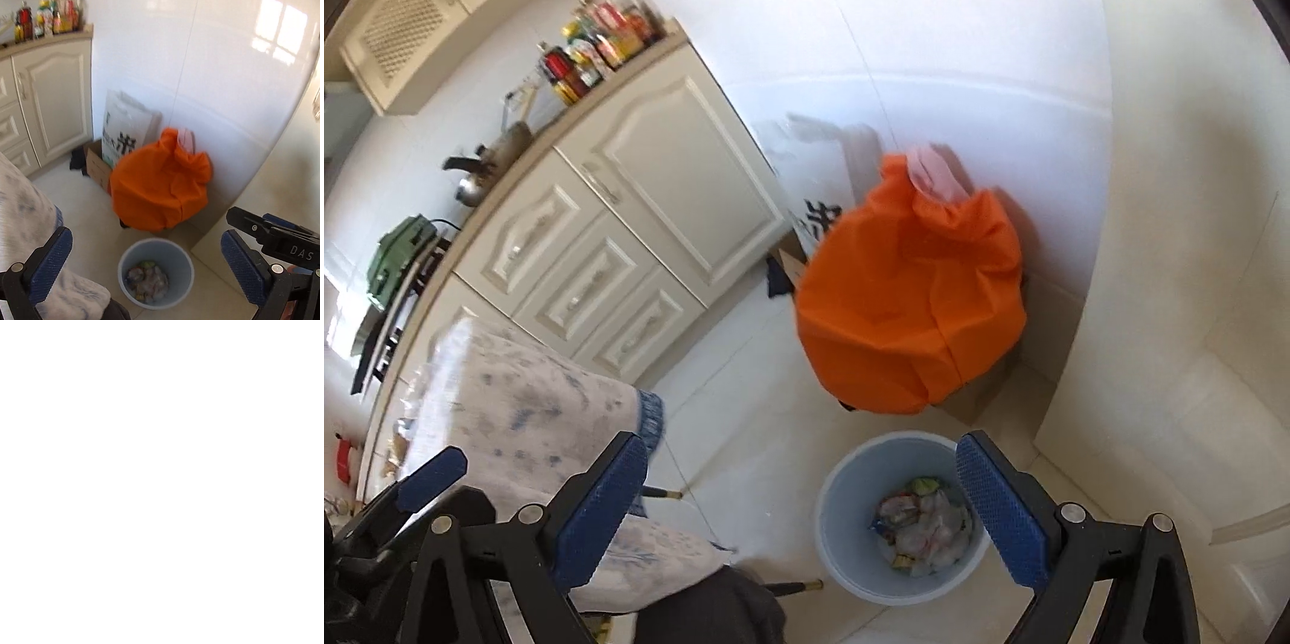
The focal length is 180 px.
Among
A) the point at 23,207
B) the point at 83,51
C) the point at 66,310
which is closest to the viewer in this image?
the point at 66,310

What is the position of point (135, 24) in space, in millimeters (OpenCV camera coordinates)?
(-79, -534, 554)

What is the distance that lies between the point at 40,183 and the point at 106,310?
0.951 meters

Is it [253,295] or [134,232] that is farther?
[134,232]

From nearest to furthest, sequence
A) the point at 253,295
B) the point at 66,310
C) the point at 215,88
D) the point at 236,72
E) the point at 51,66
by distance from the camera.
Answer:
1. the point at 253,295
2. the point at 66,310
3. the point at 236,72
4. the point at 215,88
5. the point at 51,66

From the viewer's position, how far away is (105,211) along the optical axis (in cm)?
88.4

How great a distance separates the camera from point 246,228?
13.1 cm

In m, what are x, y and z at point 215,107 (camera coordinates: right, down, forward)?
(0.179, -0.173, 0.552)

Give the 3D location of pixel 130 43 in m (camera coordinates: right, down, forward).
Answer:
(-0.107, -0.477, 0.619)

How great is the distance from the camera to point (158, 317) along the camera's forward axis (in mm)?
554

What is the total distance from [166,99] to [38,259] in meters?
0.664

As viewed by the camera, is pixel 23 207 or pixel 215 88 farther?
pixel 215 88

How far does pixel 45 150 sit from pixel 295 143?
1.096 meters

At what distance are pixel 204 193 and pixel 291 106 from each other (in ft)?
1.330

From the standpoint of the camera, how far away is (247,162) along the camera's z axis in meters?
0.563

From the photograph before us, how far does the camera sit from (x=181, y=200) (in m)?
0.565

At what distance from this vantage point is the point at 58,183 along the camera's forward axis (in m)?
0.941

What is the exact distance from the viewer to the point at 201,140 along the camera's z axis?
2.135ft

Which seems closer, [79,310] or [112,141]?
[79,310]

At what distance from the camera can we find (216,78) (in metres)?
0.501

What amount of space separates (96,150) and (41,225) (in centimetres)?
68.7

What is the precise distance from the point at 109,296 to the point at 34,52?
0.887 m

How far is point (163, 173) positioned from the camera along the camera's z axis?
25.10 inches
